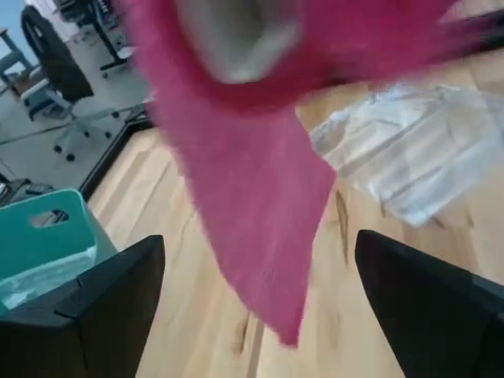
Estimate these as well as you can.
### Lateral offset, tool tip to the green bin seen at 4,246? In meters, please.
0.304 m left

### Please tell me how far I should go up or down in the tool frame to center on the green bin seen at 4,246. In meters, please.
0.160 m down

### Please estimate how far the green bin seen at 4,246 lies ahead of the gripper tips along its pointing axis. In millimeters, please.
around 289 mm

